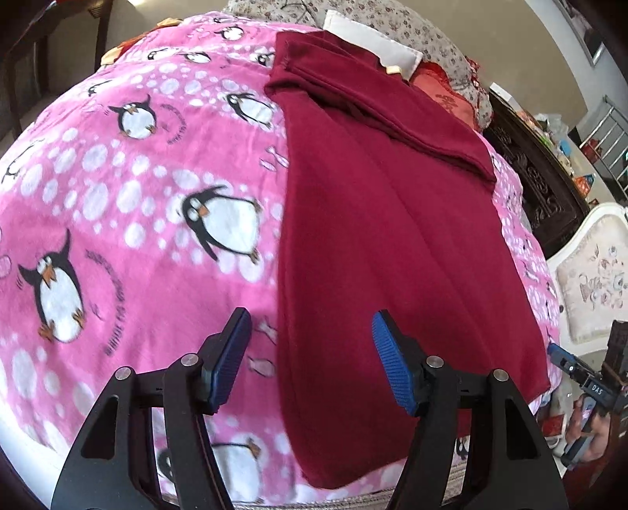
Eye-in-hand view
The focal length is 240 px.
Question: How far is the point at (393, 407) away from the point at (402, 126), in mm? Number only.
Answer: 313

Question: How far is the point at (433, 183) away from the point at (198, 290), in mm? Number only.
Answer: 272

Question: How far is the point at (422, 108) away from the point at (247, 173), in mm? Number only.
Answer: 310

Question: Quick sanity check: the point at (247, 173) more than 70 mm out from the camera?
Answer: yes

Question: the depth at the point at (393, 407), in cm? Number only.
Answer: 11.6

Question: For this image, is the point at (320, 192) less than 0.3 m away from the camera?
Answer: yes

